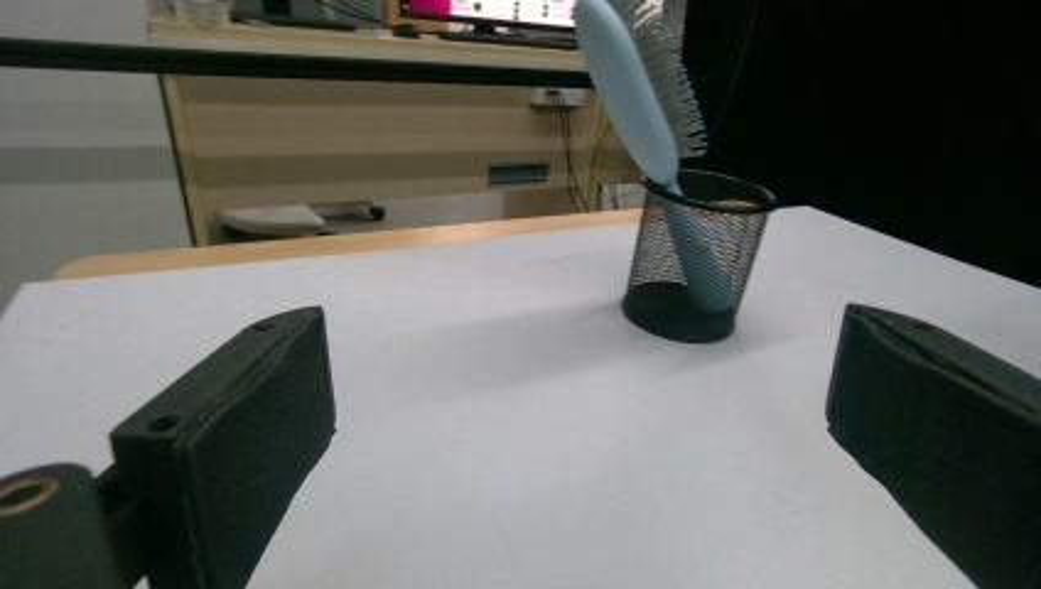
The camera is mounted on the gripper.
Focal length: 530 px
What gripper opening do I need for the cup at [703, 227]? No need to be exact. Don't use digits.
Seven centimetres
